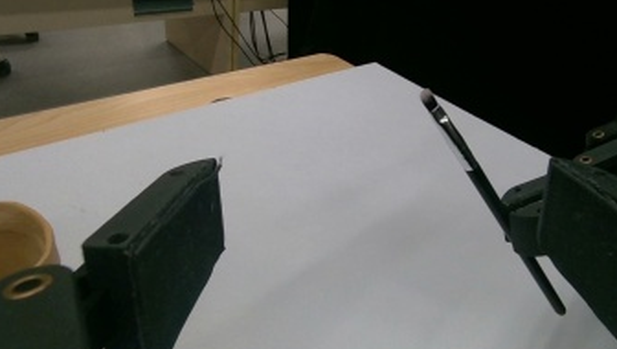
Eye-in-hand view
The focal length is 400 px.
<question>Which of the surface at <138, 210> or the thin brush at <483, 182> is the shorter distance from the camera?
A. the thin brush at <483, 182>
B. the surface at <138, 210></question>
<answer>B.</answer>
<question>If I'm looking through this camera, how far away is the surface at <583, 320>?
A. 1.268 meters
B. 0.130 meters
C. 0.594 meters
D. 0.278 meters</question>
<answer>D.</answer>
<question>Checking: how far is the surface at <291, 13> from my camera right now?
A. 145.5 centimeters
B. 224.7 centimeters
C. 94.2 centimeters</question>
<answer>A.</answer>
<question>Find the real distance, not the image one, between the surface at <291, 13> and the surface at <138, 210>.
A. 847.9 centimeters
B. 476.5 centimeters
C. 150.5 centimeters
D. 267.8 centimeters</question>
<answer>C.</answer>
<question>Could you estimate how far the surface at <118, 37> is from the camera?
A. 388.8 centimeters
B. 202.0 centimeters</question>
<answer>B.</answer>
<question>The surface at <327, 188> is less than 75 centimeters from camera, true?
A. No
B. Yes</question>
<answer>B.</answer>
